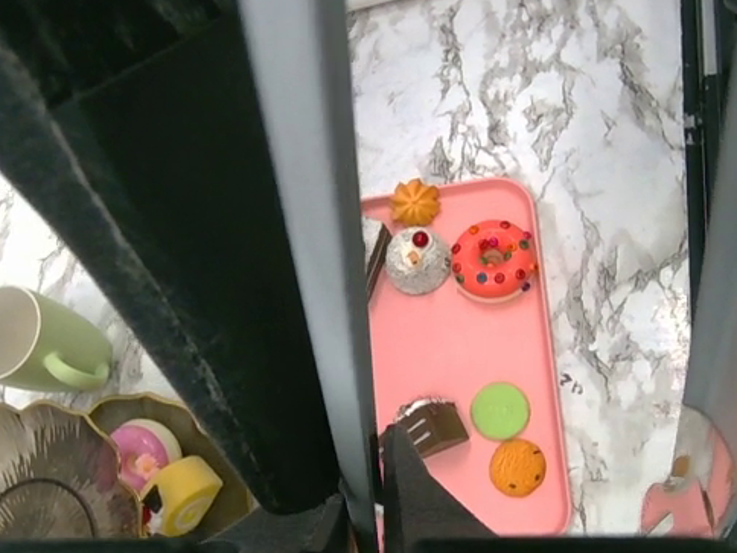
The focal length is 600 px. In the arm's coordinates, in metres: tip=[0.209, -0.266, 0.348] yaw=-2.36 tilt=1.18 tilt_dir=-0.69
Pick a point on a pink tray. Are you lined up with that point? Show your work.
Pink tray: pixel (442, 343)
Spot straight below the gripper: (373, 438)
Error right in the image ≈ -0.037 m (measured in the arm's xy plane; from this camera angle, the point appears right of the landing spot)
Error up in the image ≈ 0.133 m
Image right, in the arm's axes = (cos(yaw), sin(yaw)) = (cos(-2.36), sin(-2.36)) = (-0.710, -0.704)
Image up, in the arm's axes = (-sin(yaw), cos(yaw)) = (0.704, -0.710)
Move = error right * image right + error up * image up = -0.037 * (-0.710, -0.704) + 0.133 * (0.704, -0.710) = (0.120, -0.068) m
New position = tip + move = (0.209, -0.266) + (0.120, -0.068) = (0.329, -0.334) m
Distance to move = sqrt(0.120^2 + (-0.068)^2) = 0.138 m
Lined up (within 0.02 m)? 0.138 >= 0.02, so no
